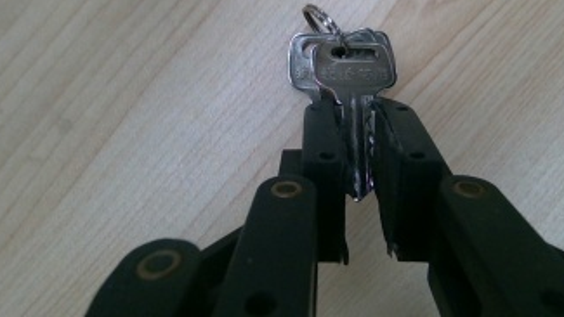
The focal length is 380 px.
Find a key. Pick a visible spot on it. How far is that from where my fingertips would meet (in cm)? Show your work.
Where the fingertips would meet: pixel (349, 134), depth ≈ 11.4 cm
Key: pixel (354, 70), depth ≈ 10.1 cm
Forward = object depth − fingertip depth = 10.1 − 11.4 = -1.3 cm
Right of the fingertips ≈ 0.0 cm
Down from the fingertips ≈ -1.8 cm
Total distance = √(forward² + right² + down²) = √((-1.3)² + 0.0² + (-1.8)²) = 2.2 cm
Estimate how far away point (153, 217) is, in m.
0.130
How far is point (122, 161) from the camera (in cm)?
13.1
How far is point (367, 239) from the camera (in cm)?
12.7
